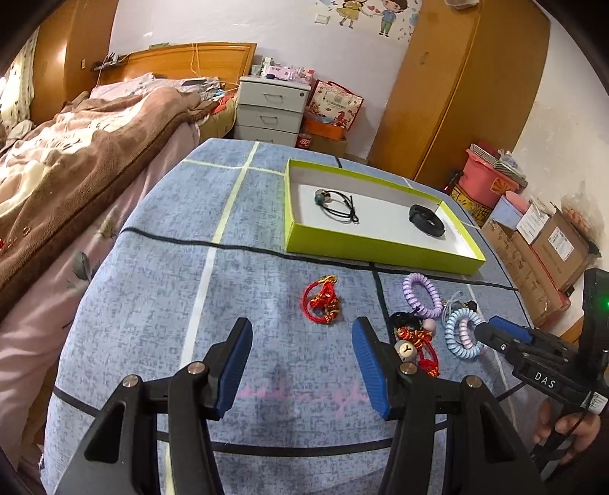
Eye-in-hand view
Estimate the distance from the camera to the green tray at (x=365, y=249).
22 cm
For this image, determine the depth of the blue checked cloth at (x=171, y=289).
16 cm
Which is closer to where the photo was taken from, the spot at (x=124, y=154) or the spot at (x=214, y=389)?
The spot at (x=214, y=389)
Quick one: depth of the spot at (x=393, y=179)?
42 cm
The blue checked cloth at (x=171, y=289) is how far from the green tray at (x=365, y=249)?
18 cm
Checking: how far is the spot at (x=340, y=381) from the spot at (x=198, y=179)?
28 cm
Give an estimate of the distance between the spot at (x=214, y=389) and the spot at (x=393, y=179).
46 cm
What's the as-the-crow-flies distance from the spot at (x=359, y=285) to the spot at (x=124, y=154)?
61 cm
